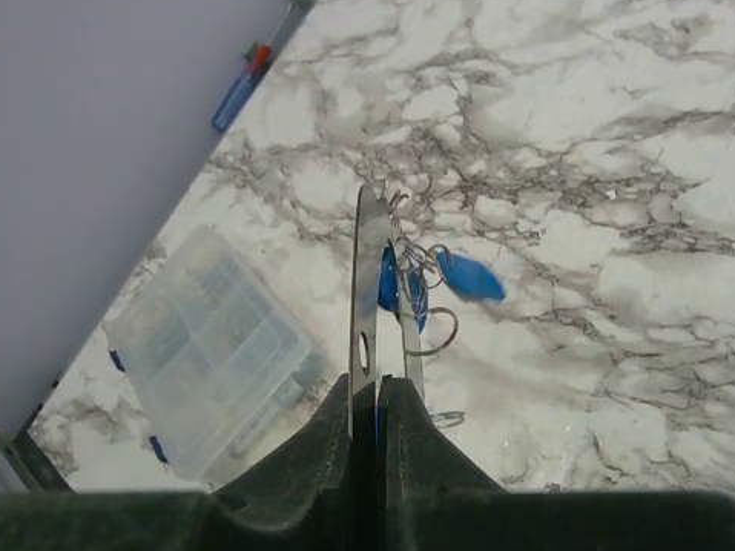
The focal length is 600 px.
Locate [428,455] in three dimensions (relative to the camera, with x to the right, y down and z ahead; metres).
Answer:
(0.009, 0.028, 0.090)

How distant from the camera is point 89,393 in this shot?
605 mm

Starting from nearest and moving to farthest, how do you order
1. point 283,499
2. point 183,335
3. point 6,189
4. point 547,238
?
point 283,499 < point 547,238 < point 183,335 < point 6,189

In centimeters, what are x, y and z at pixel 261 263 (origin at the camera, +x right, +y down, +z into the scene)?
(-9.5, -1.0, 55.6)

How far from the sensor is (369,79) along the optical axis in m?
0.604

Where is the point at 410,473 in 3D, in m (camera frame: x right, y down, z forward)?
(0.006, 0.028, 0.084)

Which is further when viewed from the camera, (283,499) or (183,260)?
(183,260)

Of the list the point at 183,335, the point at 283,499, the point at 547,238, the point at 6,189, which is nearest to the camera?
the point at 283,499

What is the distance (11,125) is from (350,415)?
0.634 m

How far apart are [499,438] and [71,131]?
0.548 m

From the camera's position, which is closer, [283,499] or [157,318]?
[283,499]

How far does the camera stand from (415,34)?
59.9cm

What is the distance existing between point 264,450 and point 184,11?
0.512 metres

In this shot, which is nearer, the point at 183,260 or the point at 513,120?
the point at 513,120

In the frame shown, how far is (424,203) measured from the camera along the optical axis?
1.577 ft

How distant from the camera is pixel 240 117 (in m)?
0.704

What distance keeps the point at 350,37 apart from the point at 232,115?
180 mm

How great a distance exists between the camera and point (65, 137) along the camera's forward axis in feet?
2.135

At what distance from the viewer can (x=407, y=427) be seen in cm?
10.4

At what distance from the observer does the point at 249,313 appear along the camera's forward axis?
18.29 inches

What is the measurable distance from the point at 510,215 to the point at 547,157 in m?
0.052

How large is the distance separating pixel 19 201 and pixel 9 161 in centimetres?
4.0

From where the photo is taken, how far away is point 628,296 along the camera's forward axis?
35.2 cm
